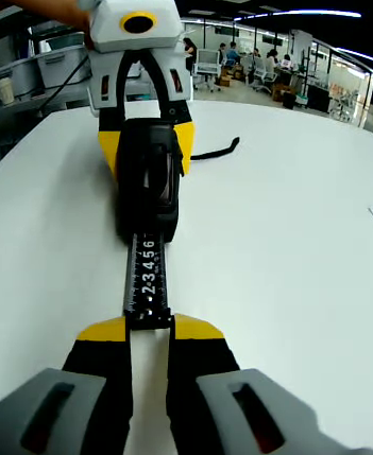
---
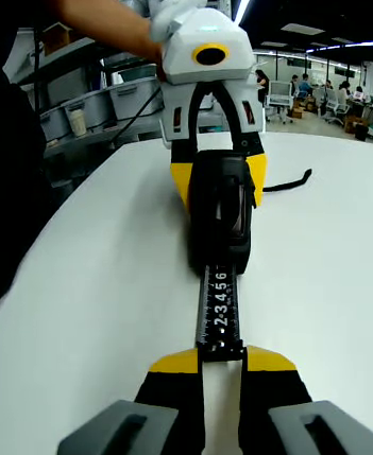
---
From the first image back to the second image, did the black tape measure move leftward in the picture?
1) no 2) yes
1)
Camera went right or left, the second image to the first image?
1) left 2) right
2)
